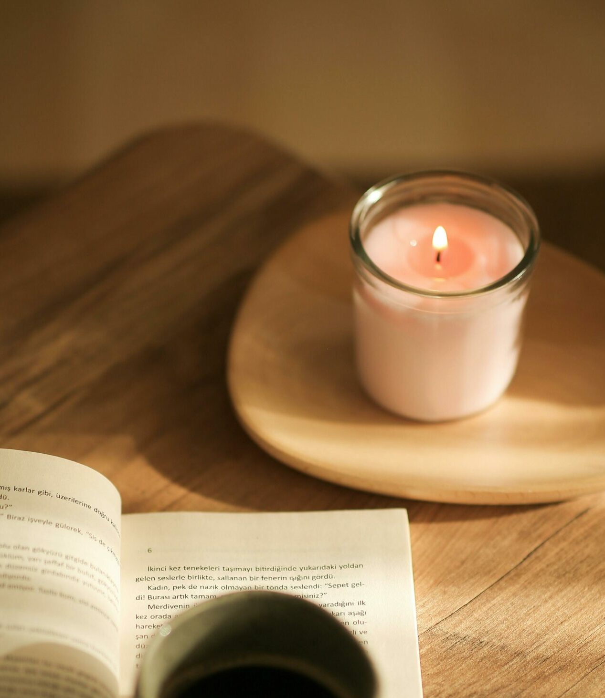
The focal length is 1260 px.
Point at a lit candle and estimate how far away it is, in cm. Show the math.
Location: (440, 292)
Endpoints: (428, 419), (449, 172)
Apparent size = √((449 - 428)² + (419 - 172)²) = 248 px
Real size ≈ 10.6 cm
Distance from the camera = focal length · real size / apparent size = 1260 · 10.6 / 248 = 53.9 cm
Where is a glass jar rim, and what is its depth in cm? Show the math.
Location: (461, 178)
Endpoints: (349, 223), (539, 238)
Apparent size = √((539 - 349)² + (238 - 223)²) = 191 px
Real size ≈ 8.2 cm
Distance from the camera = focal length · real size / apparent size = 1260 · 8.2 / 191 = 54.1 cm
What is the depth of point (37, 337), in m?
0.614
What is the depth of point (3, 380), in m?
0.594
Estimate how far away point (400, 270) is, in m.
0.533
